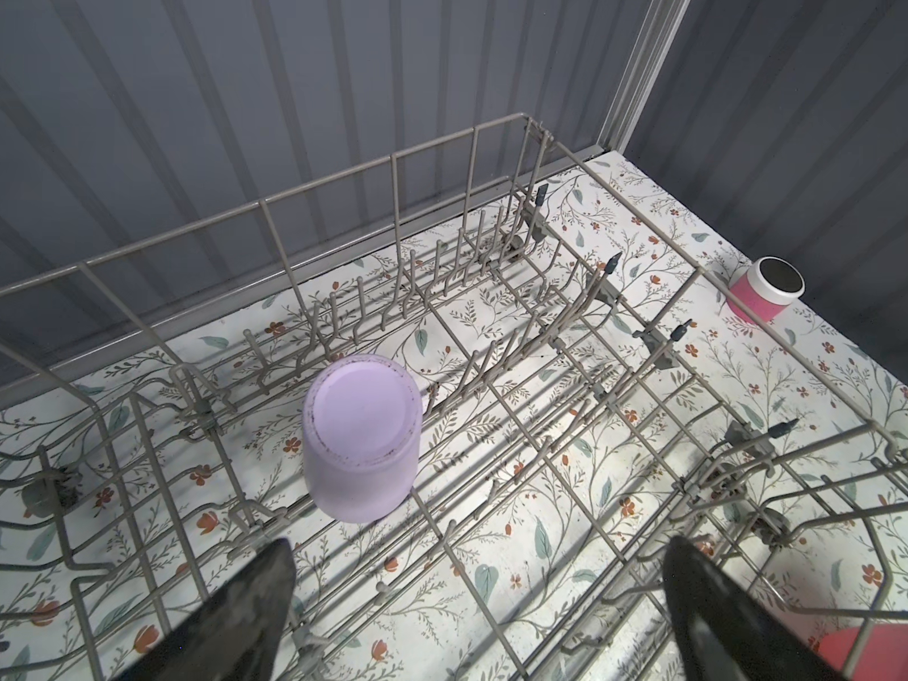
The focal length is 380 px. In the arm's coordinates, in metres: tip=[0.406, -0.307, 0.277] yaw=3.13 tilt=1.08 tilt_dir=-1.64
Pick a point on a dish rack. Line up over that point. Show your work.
Dish rack: pixel (540, 381)
Spot straight below the gripper: (442, 606)
Offset right in the image ≈ 0.099 m
Offset up in the image ≈ 0.194 m
Image right, in the arm's axes = (cos(yaw), sin(yaw)) = (cos(3.13), sin(3.13)) = (-1.000, 0.012)
Image up, in the arm's axes = (-sin(yaw), cos(yaw)) = (-0.012, -1.000)
Move = offset right × image right + offset up × image up = 0.099 × (-1.000, 0.012) + 0.194 × (-0.012, -1.000) = (-0.101, -0.193) m
Target = tip + move = (0.406, -0.307) + (-0.101, -0.193) = (0.305, -0.500) m
Length of the move = √((-0.101)² + (-0.193)²) = 0.218 m
Lined up before the move (within 0.02 m)? 0.218 ≥ 0.02, so no
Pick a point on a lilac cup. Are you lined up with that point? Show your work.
Lilac cup: pixel (362, 403)
Spot straight below the gripper: (442, 606)
Offset right in the image ≈ -0.051 m
Offset up in the image ≈ 0.077 m
Image right, in the arm's axes = (cos(yaw), sin(yaw)) = (cos(3.13), sin(3.13)) = (-1.000, 0.012)
Image up, in the arm's axes = (-sin(yaw), cos(yaw)) = (-0.012, -1.000)
Move = offset right × image right + offset up × image up = -0.051 × (-1.000, 0.012) + 0.077 × (-0.012, -1.000) = (0.050, -0.078) m
Target = tip + move = (0.406, -0.307) + (0.050, -0.078) = (0.456, -0.385) m
Length of the move = √(0.050² + (-0.078)²) = 0.093 m
Lined up (within 0.02 m)? 0.093 ≥ 0.02, so no
